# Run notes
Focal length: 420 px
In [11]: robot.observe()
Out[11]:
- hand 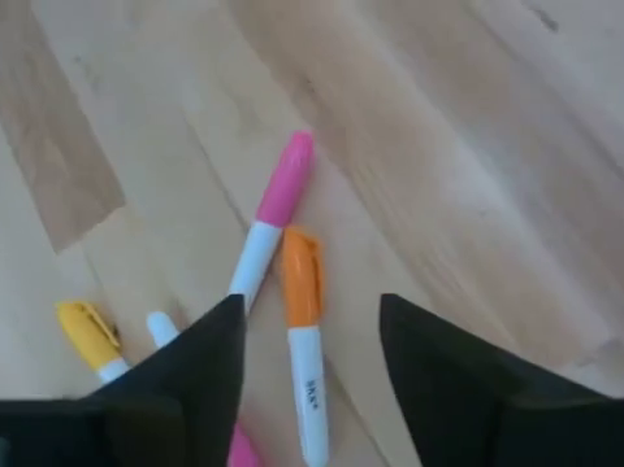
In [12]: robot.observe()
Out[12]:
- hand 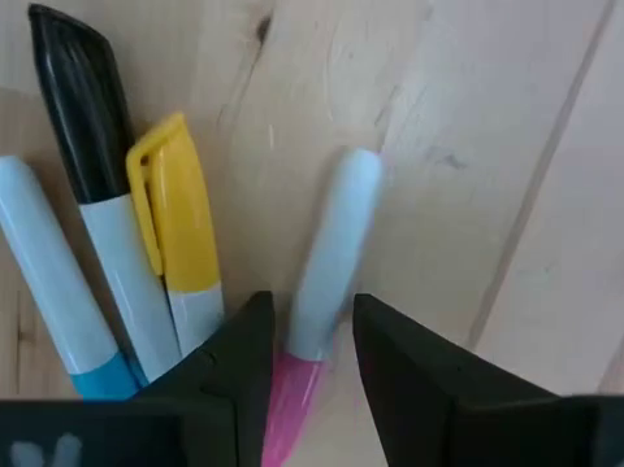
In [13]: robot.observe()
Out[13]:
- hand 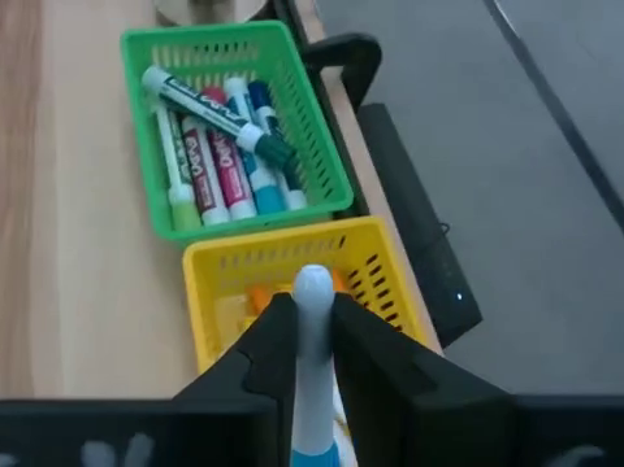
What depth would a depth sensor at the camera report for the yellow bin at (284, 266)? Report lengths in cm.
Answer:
25.5
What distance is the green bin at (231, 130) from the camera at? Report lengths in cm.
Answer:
27.3
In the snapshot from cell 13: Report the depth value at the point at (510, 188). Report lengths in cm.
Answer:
149.9
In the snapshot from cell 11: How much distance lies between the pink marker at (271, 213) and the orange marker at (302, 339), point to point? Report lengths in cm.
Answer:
4.9
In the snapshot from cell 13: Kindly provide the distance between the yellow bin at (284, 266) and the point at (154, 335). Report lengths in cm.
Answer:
8.8
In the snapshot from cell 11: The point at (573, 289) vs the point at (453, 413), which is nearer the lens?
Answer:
point at (453, 413)
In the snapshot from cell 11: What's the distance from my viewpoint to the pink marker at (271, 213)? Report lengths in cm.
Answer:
16.2
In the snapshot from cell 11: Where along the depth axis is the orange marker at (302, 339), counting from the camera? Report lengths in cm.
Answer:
15.5
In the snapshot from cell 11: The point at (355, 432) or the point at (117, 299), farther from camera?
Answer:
point at (117, 299)
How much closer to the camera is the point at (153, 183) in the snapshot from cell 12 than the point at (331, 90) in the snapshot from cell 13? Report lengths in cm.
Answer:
26.4
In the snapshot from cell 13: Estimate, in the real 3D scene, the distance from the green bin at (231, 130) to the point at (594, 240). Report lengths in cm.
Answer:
156.8
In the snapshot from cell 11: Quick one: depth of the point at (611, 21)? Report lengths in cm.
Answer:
16.1
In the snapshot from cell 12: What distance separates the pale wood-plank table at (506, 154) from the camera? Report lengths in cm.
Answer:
10.6
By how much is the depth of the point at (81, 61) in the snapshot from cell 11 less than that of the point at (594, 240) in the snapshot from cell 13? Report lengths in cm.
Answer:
128.2
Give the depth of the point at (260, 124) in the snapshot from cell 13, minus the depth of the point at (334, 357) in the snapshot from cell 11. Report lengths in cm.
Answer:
13.4
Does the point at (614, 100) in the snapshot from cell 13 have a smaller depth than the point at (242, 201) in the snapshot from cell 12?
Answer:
Nope
